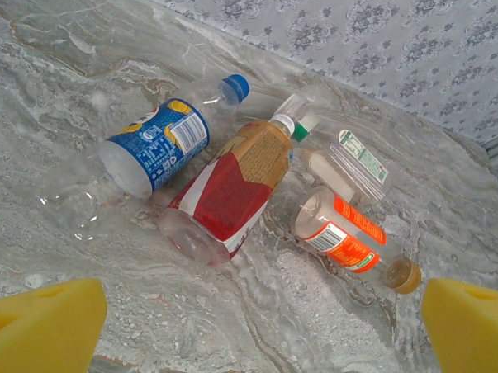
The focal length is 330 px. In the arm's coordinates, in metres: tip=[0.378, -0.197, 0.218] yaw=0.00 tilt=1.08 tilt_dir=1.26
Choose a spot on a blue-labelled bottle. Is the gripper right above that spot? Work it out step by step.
Blue-labelled bottle: pixel (128, 166)
Going straight down, the gripper lands at: (133, 343)
Offset right in the picture ~ -0.037 m
Offset up in the picture ~ 0.111 m
Picture right, in the arm's axes = (cos(yaw), sin(yaw)) = (cos(0.00), sin(0.00)) = (1.000, 0.000)
Picture up, in the arm's axes = (-sin(yaw), cos(yaw)) = (0.000, 1.000)
Move = offset right * picture right + offset up * picture up = -0.037 * (1.000, 0.000) + 0.111 * (0.000, 1.000) = (-0.037, 0.111) m
Goal = tip + move = (0.378, -0.197) + (-0.037, 0.111) = (0.341, -0.086) m
Distance to move = sqrt((-0.037)**2 + 0.111**2) = 0.117 m
Lined up (within 0.02 m)? 0.117 >= 0.02, so no
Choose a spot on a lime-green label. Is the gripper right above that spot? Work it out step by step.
Lime-green label: pixel (348, 141)
Going straight down, the gripper lands at: (133, 343)
Offset right in the picture ~ 0.189 m
Offset up in the picture ~ 0.214 m
Picture right, in the arm's axes = (cos(yaw), sin(yaw)) = (cos(0.00), sin(0.00)) = (1.000, 0.000)
Picture up, in the arm's axes = (-sin(yaw), cos(yaw)) = (0.000, 1.000)
Move = offset right * picture right + offset up * picture up = 0.189 * (1.000, 0.000) + 0.214 * (0.000, 1.000) = (0.189, 0.214) m
Goal = tip + move = (0.378, -0.197) + (0.189, 0.214) = (0.567, 0.017) m
Distance to move = sqrt(0.189**2 + 0.214**2) = 0.286 m
Lined up (within 0.02 m)? 0.286 >= 0.02, so no
